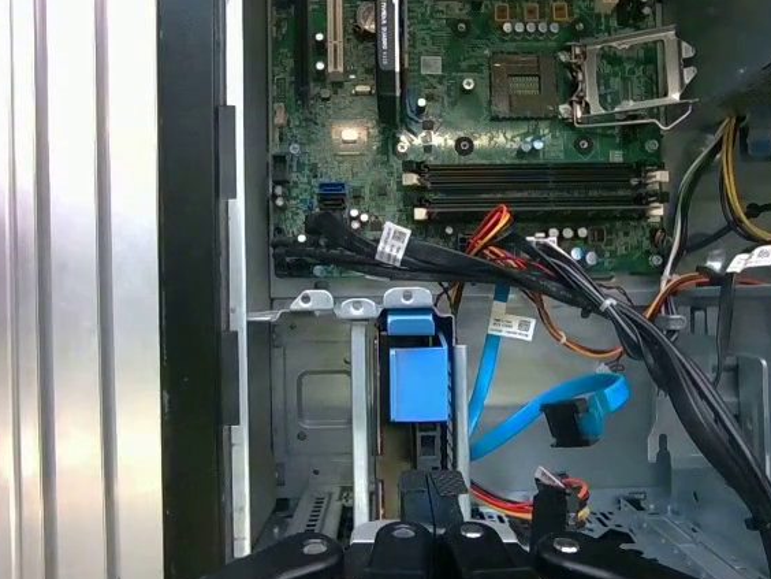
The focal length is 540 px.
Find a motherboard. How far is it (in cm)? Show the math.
Location: (425, 78)
Edge pixels: (271, 114), (630, 114)
Apparent size = 630 - 271 = 359 px
True size ≈ 22.1 cm
Distance = focal length × true size / apparent size = 540 × 22.1 / 359 = 33.2 cm
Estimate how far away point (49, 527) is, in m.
0.346
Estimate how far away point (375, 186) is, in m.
0.334
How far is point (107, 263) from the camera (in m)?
0.350
